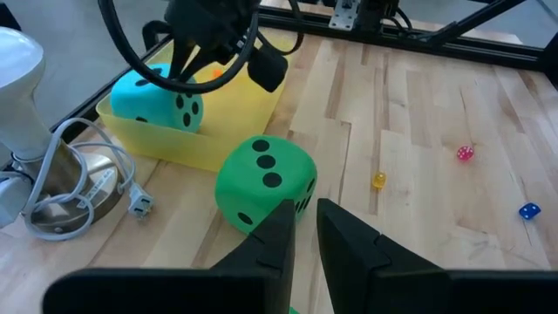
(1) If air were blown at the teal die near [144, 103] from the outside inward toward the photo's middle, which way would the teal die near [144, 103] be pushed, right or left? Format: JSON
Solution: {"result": "right"}
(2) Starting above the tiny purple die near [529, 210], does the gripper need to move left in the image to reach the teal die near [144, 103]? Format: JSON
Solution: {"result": "yes"}
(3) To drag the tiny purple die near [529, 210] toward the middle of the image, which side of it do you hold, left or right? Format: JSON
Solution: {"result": "left"}
